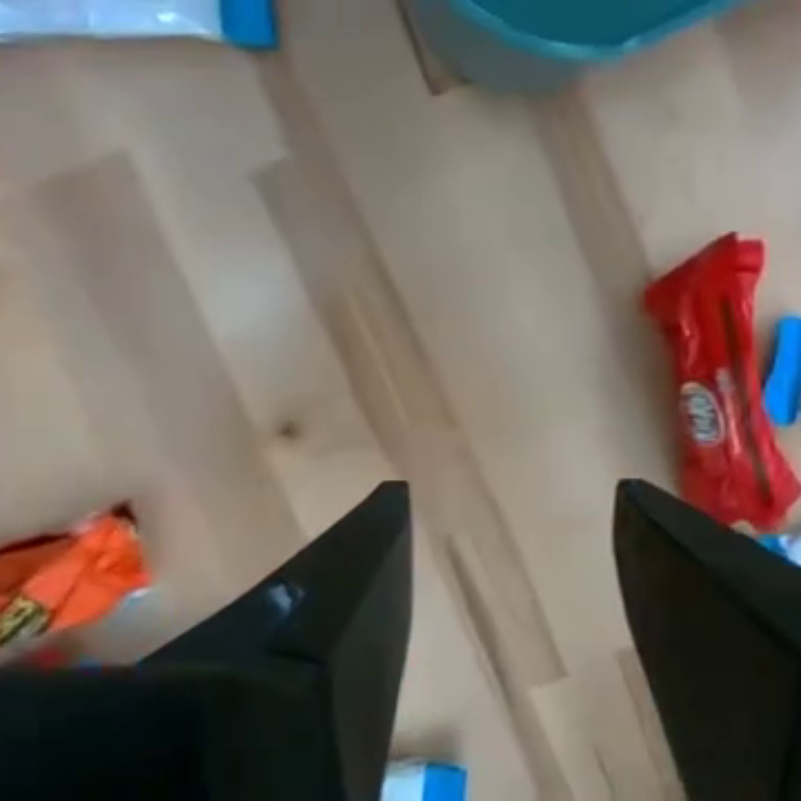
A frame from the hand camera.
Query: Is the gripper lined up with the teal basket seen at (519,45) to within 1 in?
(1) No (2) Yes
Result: (1)
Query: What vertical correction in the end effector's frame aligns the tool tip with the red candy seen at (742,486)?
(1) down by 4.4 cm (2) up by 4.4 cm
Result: (1)
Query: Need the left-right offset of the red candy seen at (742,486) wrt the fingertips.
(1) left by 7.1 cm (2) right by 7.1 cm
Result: (2)
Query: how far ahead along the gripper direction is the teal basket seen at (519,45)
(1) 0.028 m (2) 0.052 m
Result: (2)
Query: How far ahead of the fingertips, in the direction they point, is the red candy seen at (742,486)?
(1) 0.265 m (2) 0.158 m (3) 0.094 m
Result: (3)
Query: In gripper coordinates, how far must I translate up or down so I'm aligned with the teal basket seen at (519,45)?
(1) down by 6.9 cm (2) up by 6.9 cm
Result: (2)
